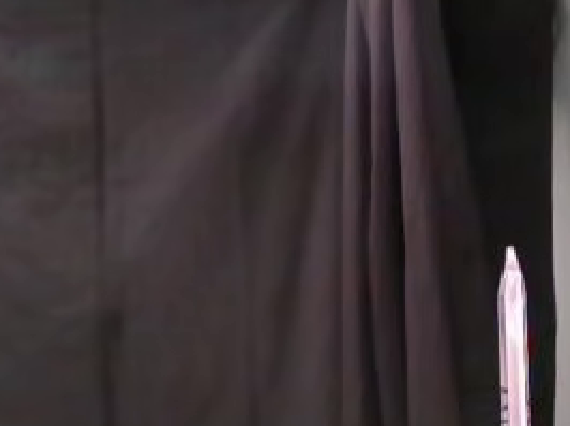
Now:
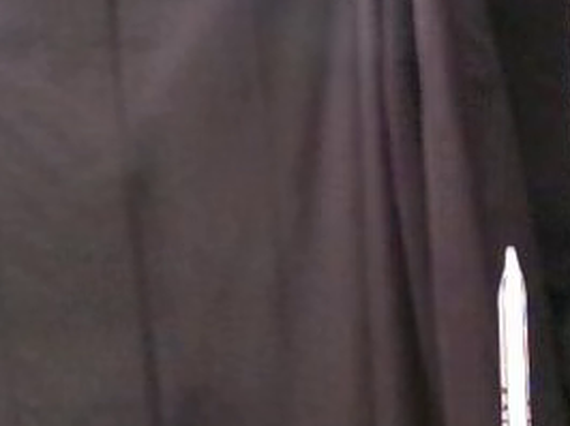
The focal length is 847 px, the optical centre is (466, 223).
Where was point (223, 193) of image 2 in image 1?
[198, 334]
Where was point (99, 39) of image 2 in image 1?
[83, 175]
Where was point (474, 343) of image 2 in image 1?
out of view
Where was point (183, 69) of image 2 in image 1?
[165, 208]
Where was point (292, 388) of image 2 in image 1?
out of view
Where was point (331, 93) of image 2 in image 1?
[311, 237]
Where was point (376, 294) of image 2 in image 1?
out of view
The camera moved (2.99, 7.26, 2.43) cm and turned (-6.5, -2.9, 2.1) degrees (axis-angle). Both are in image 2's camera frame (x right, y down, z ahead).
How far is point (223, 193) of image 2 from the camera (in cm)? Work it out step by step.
In image 1: (198, 334)
Lens distortion: small
Without the rotation = (198, 334) rotated by (6.5, 2.9, -2.1) degrees = (249, 245)
Disparity in y = 245 - 193 = 52 px
Pixels from centre = 245 - 223 = 22 px
Depth = (focal length * move down - pixels from centre * move ahead) / disparity = (847 * 7.26 - 22 * 2.43) / 52 = (6149.22 - 53.46) / 52 = 6095.76 / 52 = 117.2 cm
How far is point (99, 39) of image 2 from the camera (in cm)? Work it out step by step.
In image 1: (83, 175)
Lens distortion: small
Without the rotation = (83, 175) rotated by (6.5, 2.9, -2.1) degrees = (126, 93)
Disparity in y = 93 - 39 = 54 px
Pixels from centre = 93 - 223 = -130 px
Depth = (focal length * move down - pixels from centre * move ahead) / disparity = (847 * 7.26 - (-130) * 2.43) / 54 = (6149.22 - (-315.9)) / 54 = 6465.12 / 54 = 119.7 cm
